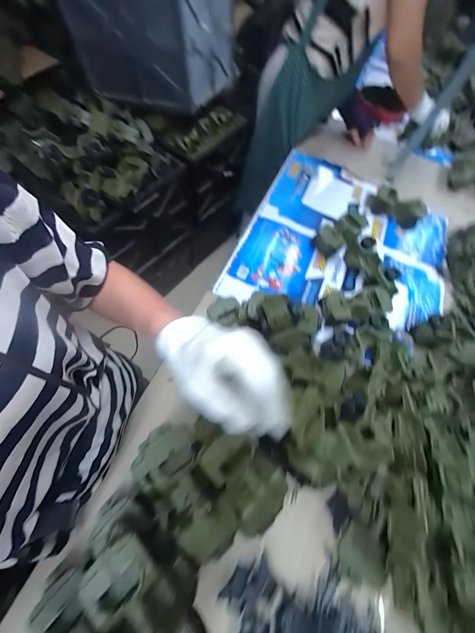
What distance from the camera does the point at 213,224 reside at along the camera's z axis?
128.4 cm

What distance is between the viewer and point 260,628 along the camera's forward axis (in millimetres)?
404

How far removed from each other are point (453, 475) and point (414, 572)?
157 mm

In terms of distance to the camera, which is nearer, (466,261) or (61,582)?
(61,582)

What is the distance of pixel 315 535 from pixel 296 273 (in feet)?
1.935

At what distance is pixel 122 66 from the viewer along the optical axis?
865 mm

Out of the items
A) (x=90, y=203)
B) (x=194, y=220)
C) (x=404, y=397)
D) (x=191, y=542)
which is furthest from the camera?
(x=194, y=220)

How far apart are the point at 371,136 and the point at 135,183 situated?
0.955 meters

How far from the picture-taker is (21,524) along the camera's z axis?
241mm

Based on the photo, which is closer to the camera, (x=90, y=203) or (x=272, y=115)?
(x=90, y=203)

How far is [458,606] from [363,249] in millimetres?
703

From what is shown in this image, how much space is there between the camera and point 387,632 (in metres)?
0.423

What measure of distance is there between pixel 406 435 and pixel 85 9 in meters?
1.487

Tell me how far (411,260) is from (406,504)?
0.682 metres

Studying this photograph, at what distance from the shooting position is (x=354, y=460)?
42.7 centimetres

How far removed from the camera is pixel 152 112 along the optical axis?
955 millimetres

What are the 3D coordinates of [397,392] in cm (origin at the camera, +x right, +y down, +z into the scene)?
(36.0, 17.1, 56.2)

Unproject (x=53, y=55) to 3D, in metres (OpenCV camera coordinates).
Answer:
(-0.677, -0.961, 0.918)

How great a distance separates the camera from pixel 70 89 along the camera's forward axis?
0.977m

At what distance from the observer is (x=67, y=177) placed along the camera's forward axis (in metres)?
0.725

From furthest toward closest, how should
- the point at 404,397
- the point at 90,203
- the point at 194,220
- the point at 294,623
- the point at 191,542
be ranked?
the point at 194,220 > the point at 90,203 > the point at 404,397 > the point at 294,623 > the point at 191,542

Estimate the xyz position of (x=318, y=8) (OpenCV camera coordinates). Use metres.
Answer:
(0.230, -0.880, 0.712)

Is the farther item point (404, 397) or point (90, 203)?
point (90, 203)
